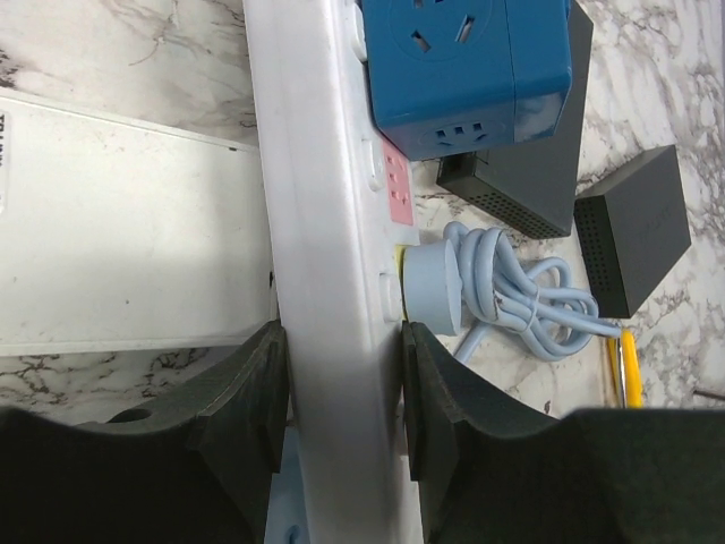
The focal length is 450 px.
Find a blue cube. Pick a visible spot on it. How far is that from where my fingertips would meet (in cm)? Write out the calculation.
Where the fingertips would meet: at (346, 334), depth ≈ 14.9 cm
Blue cube: at (471, 74), depth ≈ 13.0 cm
Ahead = object depth - fingertip depth = 13.0 - 14.9 = -1.9 cm
Right of the fingertips ≈ 3.8 cm
Down from the fingertips ≈ -7.9 cm
Straight-line distance = √(ahead² + right² + down²) = √((-1.9)² + 3.8² + (-7.9)²) = 9.0 cm
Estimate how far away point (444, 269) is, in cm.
15.1
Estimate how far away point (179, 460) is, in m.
0.07
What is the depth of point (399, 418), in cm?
13.7
